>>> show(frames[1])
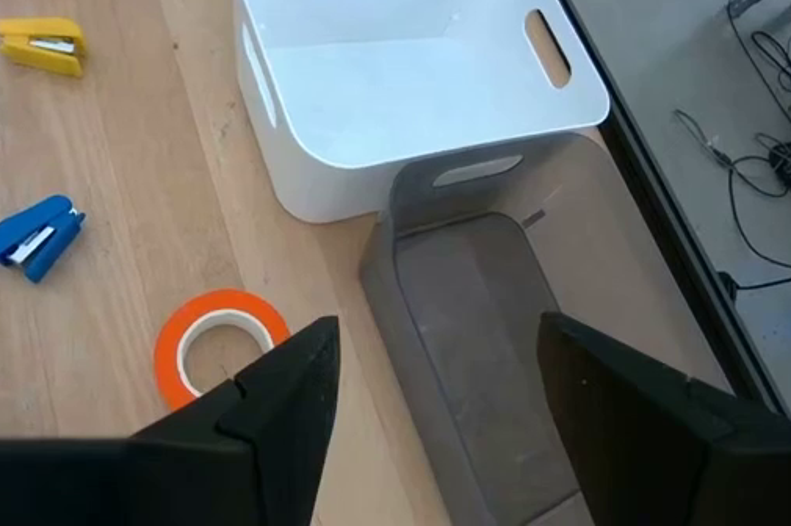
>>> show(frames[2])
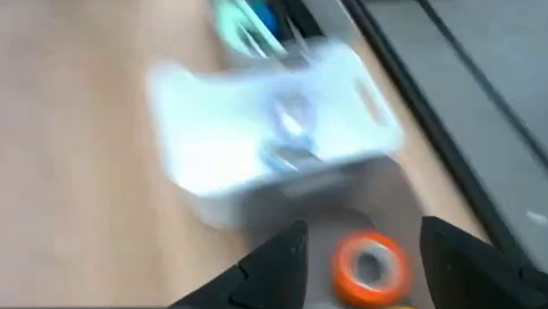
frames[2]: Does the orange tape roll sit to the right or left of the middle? right
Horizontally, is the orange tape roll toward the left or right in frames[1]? left
